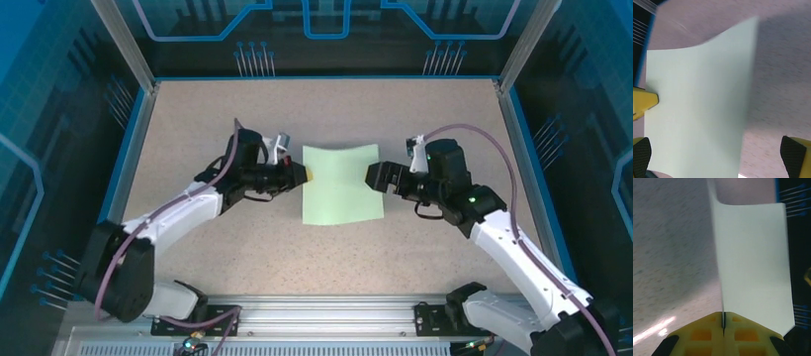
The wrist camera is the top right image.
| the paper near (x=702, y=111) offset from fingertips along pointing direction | 3.7 inches |
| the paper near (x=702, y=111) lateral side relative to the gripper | left |
